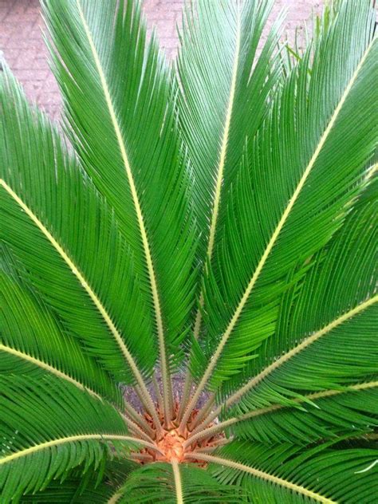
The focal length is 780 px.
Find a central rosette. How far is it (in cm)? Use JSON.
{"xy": [171, 446], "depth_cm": 159.6}
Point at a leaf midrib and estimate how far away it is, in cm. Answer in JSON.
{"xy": [281, 225], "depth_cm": 140.5}
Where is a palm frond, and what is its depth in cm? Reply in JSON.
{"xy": [175, 486], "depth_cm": 129.9}
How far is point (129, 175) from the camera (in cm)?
144.9
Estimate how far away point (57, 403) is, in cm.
129.7
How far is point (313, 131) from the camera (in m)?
1.382
